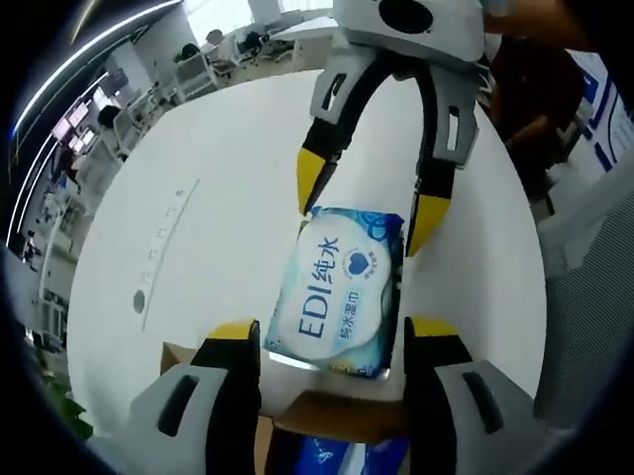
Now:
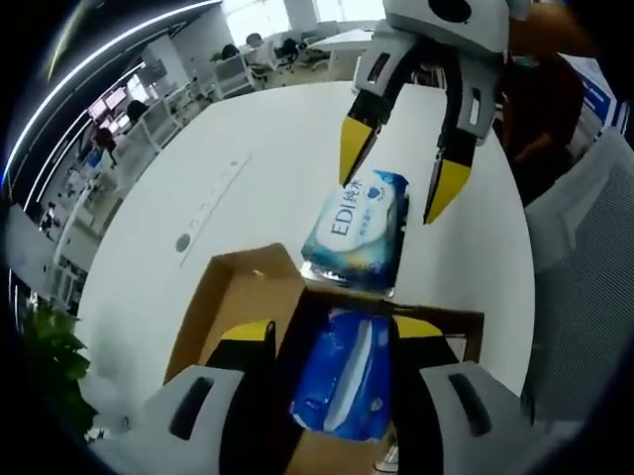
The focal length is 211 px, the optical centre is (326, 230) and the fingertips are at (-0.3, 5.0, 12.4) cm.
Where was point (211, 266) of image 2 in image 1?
[165, 354]
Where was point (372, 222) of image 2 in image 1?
[360, 315]
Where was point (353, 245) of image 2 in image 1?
[332, 352]
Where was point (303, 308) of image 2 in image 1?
[278, 440]
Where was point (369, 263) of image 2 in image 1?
[357, 369]
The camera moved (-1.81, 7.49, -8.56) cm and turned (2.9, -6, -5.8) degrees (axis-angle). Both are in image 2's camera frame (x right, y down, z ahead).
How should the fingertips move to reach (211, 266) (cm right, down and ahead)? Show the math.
Match in image 1: (165, 354)
Lens distortion: too large to triangulate
Estimated depth: about 24.4 cm
Right of the camera: about -15.1 cm
Down from the camera: about 4.8 cm
From the fingertips = (right, down, depth) - fingertips = (-15.1, 4.8, 24.4) - (-0.3, 5.0, 12.4) = (-14.8, -0.2, 12.0) cm
Between the fingers? no
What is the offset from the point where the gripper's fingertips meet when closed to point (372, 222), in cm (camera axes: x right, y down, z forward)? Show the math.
Match in image 1: (360, 315)
Lens distortion: small
Without the rotation = (360, 315) rotated by (-2.9, 6, 5.8) degrees = (374, 334)
Disparity in y = 334 - 222 = 112 px
Pixels from centre = 334 - 230 = 104 px
Depth = (focal length * move down - pixels from centre * move ahead) / disparity = (211 * 7.49 - 104 * (-8.56)) / 112 = (1580.39 - (-890.24)) / 112 = 2470.63 / 112 = 22.1 cm
Right of the camera: about 5.0 cm
Down from the camera: about -0.9 cm
From the fingertips = (right, down, depth) - fingertips = (5.0, -0.9, 22.1) - (-0.3, 5.0, 12.4) = (5.3, -5.9, 9.7) cm
Between the fingers? no
